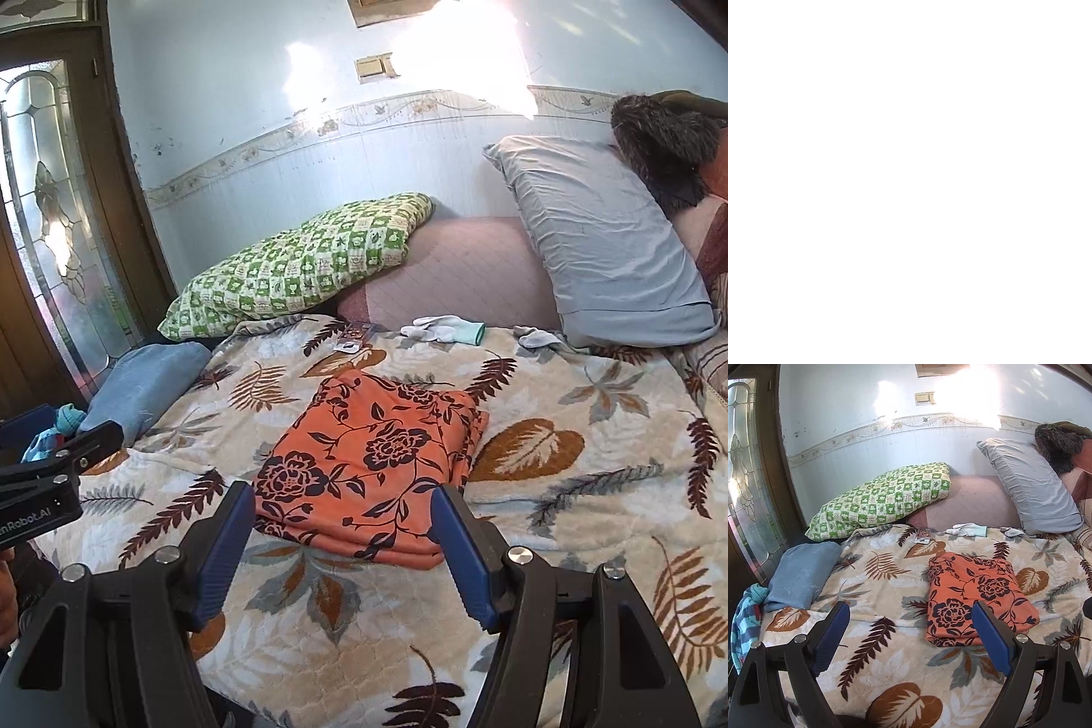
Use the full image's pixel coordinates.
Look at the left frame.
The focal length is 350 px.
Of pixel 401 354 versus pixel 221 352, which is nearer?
pixel 401 354

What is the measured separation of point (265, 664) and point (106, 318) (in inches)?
50.17

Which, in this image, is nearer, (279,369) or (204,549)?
(204,549)

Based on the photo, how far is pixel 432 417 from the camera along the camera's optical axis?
1.312 ft

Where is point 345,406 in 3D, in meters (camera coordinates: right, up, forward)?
(-0.025, -0.057, 0.463)

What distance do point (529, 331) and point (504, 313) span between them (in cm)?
7.8

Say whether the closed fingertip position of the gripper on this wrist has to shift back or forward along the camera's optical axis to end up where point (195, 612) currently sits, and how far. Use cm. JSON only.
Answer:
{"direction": "back", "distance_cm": 6.8}

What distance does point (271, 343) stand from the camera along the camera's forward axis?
78.7cm

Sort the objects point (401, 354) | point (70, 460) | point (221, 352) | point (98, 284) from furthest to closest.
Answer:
1. point (98, 284)
2. point (221, 352)
3. point (401, 354)
4. point (70, 460)

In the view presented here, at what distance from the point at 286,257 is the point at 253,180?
0.53 metres

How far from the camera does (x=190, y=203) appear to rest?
1158mm

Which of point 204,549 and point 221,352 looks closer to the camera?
point 204,549

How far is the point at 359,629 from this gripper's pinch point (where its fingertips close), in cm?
22.2

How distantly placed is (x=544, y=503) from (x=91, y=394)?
135.3 cm

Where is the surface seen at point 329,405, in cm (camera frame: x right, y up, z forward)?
(-4.6, -5.4, 45.2)

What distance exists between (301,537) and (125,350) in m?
1.20

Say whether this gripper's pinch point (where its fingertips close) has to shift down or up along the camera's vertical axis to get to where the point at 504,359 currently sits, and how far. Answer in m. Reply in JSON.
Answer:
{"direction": "up", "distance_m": 0.060}

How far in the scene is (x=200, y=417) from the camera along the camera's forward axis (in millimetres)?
591

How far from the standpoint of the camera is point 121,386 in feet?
2.10

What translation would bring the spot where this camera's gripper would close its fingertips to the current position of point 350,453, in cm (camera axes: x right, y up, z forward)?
(-0.7, -5.4, 25.8)

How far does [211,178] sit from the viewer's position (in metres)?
1.08

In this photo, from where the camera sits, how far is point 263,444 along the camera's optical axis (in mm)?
504

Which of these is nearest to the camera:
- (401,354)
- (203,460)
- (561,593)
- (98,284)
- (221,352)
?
(561,593)

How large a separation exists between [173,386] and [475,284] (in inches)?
26.70

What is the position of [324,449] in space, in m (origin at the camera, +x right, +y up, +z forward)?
(-0.045, -0.099, 0.388)

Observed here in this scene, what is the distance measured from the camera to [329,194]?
3.267ft

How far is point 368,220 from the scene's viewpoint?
0.71 metres
